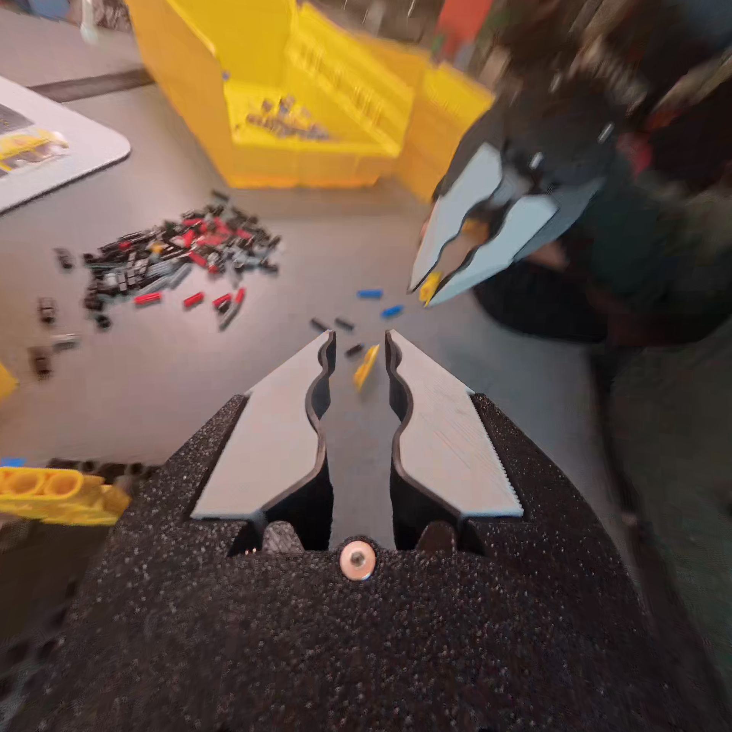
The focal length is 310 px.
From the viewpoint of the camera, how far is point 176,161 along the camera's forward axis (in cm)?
29.7

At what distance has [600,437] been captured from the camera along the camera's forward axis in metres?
0.28

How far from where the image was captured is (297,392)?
3.78 inches

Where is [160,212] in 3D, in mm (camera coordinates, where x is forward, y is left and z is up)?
(254, 169, 127)

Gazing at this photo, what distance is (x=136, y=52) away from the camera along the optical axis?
0.39 meters

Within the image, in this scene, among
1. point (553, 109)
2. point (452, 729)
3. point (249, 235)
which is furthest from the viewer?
point (249, 235)

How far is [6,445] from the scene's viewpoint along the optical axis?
0.14 m

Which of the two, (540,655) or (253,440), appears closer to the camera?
(540,655)

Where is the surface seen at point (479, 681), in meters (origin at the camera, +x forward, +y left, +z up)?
(0.040, -0.015, -0.041)

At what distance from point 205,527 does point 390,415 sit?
165mm

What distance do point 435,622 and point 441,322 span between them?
0.884ft

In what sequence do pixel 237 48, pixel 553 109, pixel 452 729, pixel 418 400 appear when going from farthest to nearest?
1. pixel 237 48
2. pixel 553 109
3. pixel 418 400
4. pixel 452 729

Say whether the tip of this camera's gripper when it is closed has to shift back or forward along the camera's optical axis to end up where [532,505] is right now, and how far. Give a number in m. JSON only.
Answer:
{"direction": "back", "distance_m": 0.088}

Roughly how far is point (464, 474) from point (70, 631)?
0.430 ft

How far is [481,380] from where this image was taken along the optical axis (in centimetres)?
26.7

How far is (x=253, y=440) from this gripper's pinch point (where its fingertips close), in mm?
86

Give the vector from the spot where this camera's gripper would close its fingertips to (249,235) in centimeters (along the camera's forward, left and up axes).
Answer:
(12.0, 10.3, 10.2)

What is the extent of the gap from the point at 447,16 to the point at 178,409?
3.27 meters

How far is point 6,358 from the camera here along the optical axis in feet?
0.53

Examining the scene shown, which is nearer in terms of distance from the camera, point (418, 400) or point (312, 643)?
point (312, 643)

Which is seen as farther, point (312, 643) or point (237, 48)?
point (237, 48)

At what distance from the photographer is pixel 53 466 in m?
0.12

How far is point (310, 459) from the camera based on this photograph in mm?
75

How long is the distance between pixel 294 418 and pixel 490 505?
2.11 inches

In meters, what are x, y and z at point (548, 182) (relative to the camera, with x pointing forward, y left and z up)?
(0.199, -0.118, 0.119)

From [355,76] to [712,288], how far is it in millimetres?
451

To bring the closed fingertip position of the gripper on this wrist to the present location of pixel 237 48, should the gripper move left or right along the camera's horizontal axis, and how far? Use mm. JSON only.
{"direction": "left", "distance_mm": 176}
